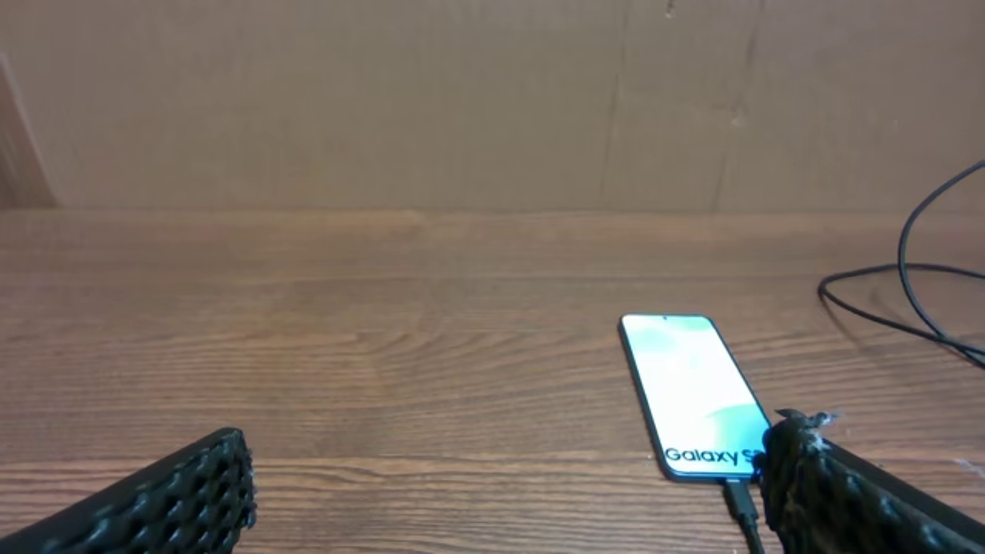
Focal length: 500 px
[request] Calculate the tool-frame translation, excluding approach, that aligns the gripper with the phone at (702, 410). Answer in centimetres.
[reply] right by 13.5, then down by 14.6
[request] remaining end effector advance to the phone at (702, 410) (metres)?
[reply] 0.181
